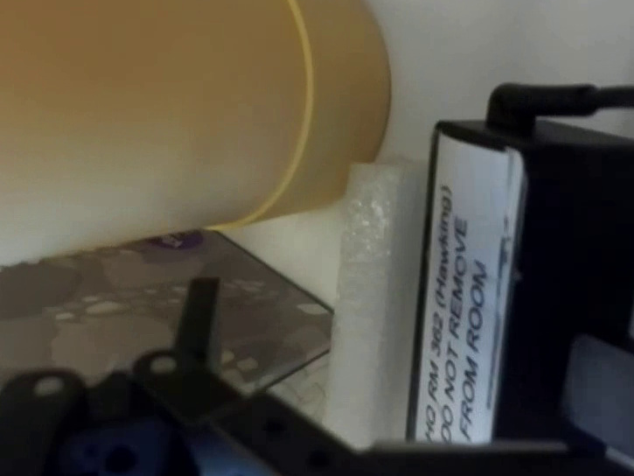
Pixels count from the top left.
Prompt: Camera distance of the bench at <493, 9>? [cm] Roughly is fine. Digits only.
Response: 20

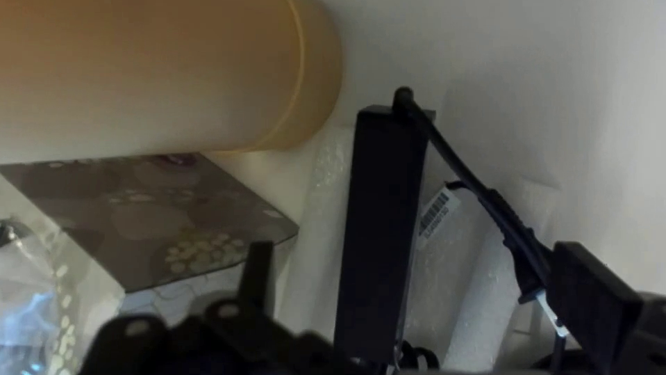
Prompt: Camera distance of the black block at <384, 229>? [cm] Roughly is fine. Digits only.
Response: 19

